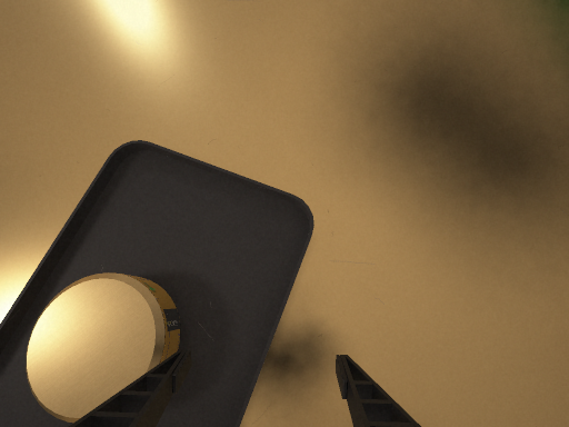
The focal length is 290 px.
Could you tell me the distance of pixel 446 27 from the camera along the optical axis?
29.2 cm

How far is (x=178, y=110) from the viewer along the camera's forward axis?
0.267 m

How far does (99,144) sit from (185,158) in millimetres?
89

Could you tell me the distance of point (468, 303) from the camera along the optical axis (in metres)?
0.211

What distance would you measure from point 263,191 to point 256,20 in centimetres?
19.5

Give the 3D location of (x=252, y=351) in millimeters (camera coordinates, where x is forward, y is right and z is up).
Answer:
(201, -22, -98)

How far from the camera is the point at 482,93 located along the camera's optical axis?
0.875 feet

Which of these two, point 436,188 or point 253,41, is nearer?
point 436,188

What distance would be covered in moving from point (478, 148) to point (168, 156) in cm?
27.1

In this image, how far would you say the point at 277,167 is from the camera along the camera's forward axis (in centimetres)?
24.7

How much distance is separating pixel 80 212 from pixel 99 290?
8.0 cm

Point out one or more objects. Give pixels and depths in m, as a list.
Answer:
- can [98, 341]: 0.172 m
- tray [191, 255]: 0.222 m

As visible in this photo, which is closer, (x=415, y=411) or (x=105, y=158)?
(x=415, y=411)

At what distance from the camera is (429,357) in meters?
0.201

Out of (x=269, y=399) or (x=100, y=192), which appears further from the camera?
(x=100, y=192)

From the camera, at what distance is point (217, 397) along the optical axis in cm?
19.3

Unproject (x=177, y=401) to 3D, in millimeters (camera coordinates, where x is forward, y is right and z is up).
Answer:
(193, -72, -127)

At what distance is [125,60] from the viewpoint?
286 mm
